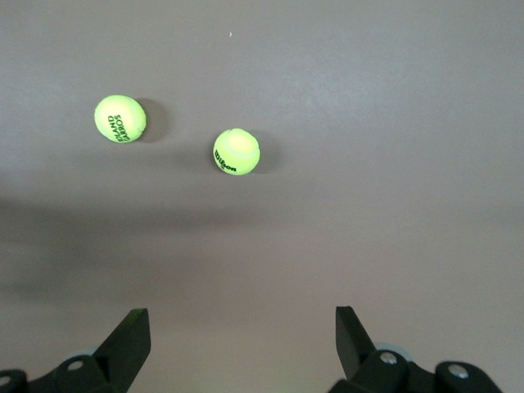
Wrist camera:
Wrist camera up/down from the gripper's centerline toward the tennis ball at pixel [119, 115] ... up
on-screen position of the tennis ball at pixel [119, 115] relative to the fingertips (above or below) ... above
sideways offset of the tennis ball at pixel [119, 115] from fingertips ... left by 18.4 cm
